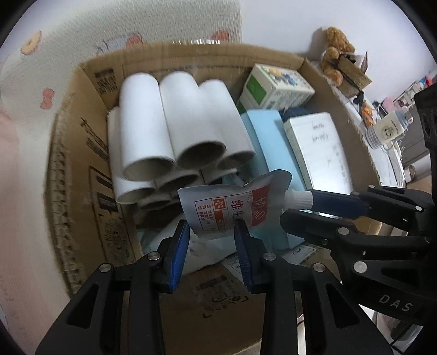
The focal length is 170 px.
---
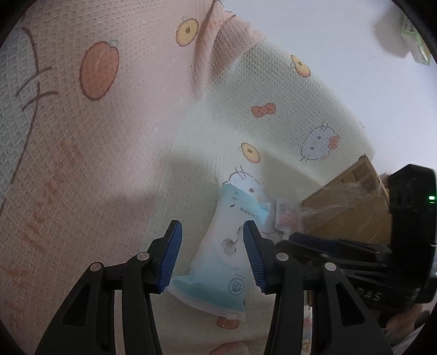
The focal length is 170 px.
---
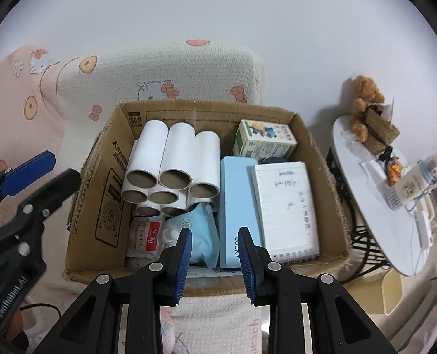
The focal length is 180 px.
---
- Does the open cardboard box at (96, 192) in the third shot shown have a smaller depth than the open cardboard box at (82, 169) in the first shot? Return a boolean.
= false
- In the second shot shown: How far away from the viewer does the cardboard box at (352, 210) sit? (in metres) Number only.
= 0.227
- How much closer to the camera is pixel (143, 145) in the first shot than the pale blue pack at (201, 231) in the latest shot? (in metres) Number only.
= 0.117
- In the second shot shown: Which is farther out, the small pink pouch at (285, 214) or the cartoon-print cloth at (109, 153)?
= small pink pouch
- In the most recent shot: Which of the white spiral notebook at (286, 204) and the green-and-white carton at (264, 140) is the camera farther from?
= green-and-white carton
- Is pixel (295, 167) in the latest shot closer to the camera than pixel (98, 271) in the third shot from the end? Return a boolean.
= false
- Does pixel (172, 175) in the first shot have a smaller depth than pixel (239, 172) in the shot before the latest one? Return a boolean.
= true
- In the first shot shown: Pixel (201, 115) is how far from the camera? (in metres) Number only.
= 0.136
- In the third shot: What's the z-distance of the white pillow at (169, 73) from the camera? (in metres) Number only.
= 0.347
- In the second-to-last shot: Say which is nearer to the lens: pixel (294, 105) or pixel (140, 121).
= pixel (140, 121)
